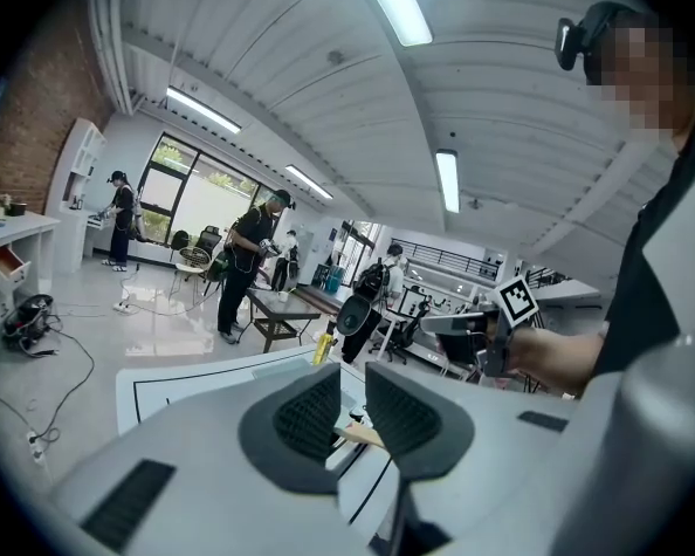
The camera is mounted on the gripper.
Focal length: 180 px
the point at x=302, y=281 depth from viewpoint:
516.7 centimeters
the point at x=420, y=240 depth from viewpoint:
473.2 centimeters
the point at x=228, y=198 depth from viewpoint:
349.6 centimeters
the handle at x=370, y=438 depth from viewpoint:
24.1 centimeters
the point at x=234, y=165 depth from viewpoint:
323.3 centimeters
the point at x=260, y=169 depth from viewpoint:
357.1 centimeters
